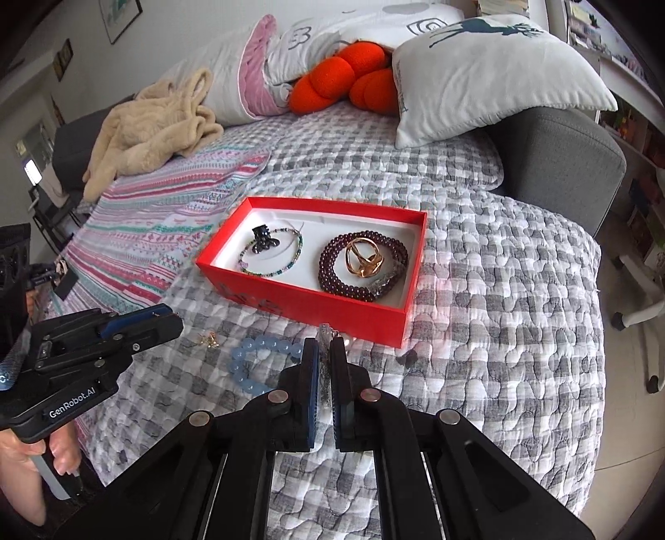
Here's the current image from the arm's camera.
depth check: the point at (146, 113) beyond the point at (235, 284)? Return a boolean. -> true
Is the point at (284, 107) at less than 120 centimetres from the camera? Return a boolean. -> true
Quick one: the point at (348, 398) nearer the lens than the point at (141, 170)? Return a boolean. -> true
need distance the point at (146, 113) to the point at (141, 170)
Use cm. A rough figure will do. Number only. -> 34
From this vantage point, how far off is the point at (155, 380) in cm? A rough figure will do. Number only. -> 20
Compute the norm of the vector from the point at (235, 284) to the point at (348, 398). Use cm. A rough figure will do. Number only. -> 16
